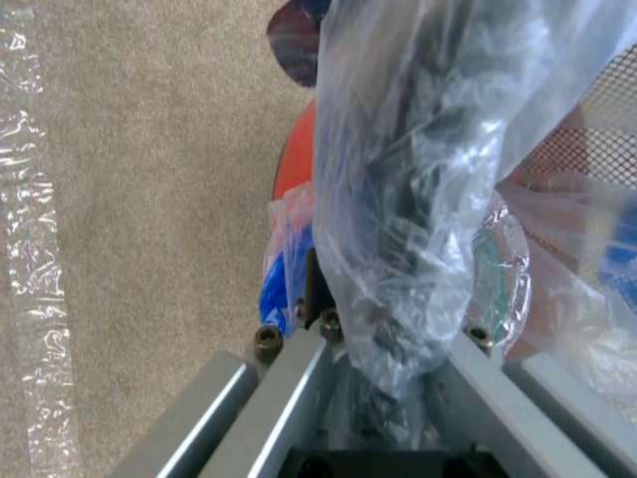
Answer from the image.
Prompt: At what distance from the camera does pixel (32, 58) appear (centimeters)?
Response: 31.6 cm

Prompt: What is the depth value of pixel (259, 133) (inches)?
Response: 15.1 in

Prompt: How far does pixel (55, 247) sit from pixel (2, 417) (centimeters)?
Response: 12.9 cm

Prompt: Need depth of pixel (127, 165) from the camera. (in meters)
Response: 0.341 m

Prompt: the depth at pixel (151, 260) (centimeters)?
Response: 34.7 cm

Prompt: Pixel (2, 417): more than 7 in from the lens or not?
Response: Yep

